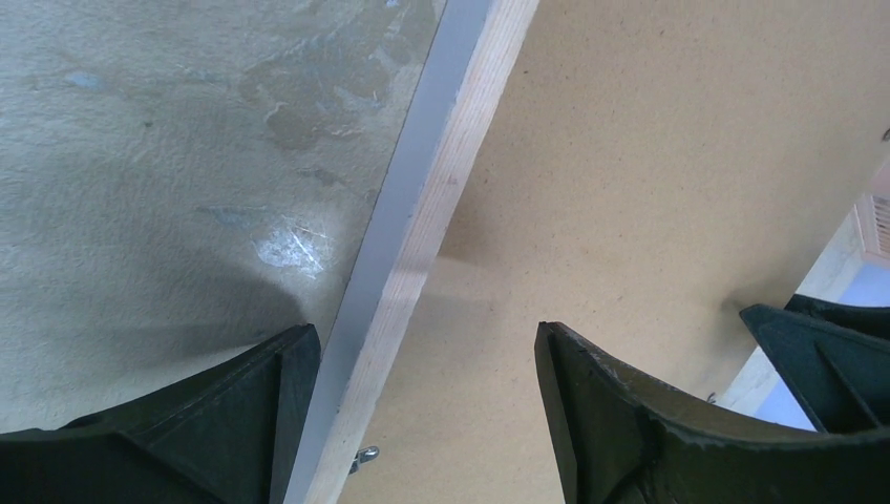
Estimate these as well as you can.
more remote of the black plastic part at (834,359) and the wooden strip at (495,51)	The black plastic part.
